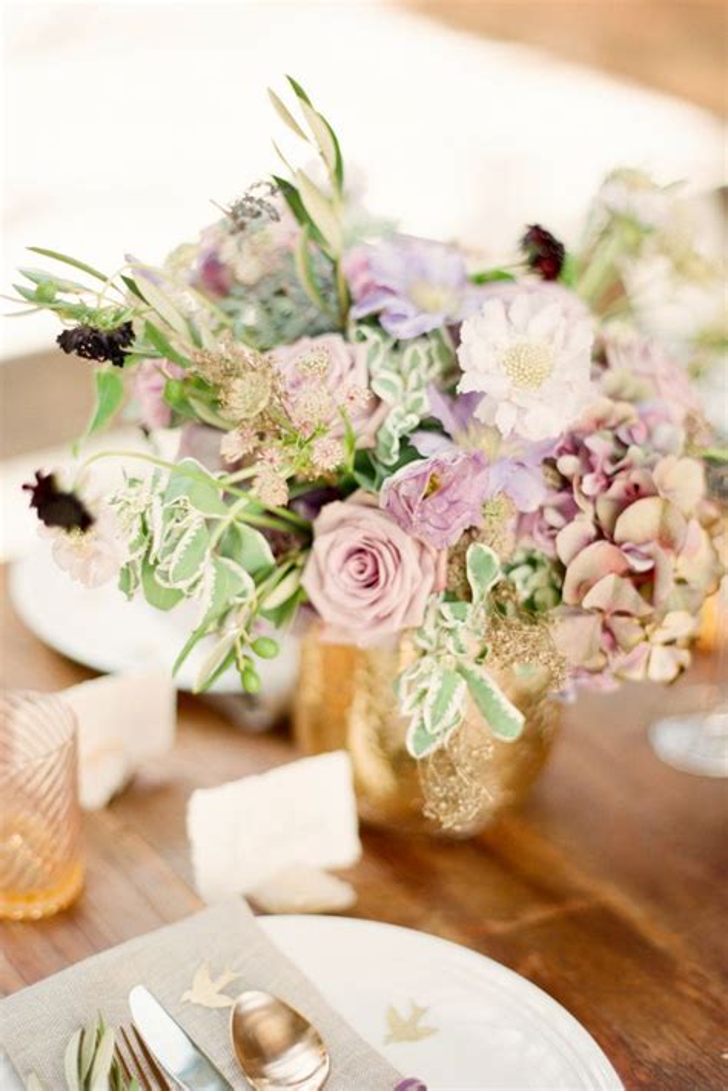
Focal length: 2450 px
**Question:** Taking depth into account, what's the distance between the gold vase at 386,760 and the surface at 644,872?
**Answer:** about 0.15 metres

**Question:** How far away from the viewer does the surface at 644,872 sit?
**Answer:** about 1.28 metres

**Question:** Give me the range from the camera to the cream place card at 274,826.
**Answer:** about 1.25 metres

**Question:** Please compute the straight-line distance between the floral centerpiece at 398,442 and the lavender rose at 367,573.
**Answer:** about 0.06 metres

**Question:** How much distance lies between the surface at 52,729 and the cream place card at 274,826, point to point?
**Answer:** about 0.12 metres

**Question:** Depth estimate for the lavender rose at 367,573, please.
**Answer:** about 1.16 metres

